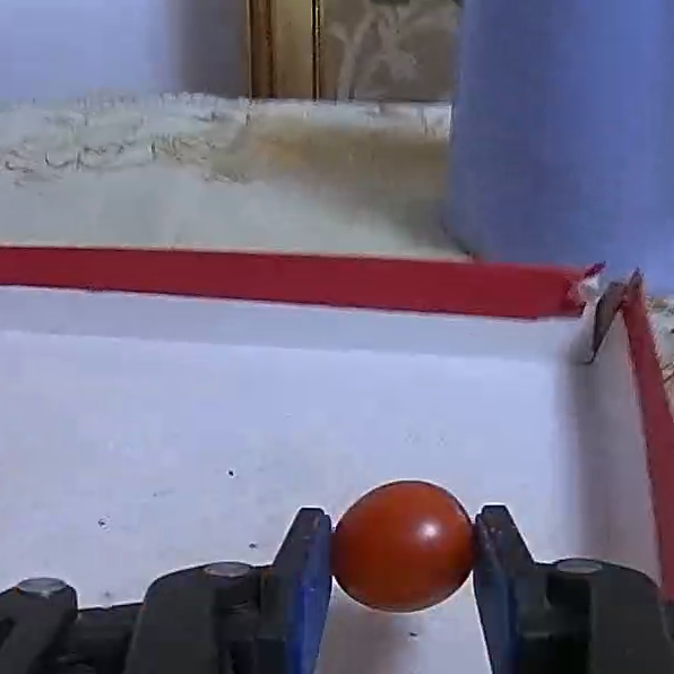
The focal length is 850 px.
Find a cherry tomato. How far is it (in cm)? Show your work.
Pixel: (407, 535)
Opposite edges: (402, 481), (402, 612)
Span in the image = 612 − 481 = 131 px
Physical span ≈ 2.1 cm
Distance = focal length × physical span ÷ span in the image = 850 × 2.1 ÷ 131 = 13.6 cm
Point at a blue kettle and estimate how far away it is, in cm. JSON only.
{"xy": [621, 122], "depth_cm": 30.9}
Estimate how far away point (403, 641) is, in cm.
18.6
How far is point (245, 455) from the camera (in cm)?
24.3
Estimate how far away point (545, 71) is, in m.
0.313
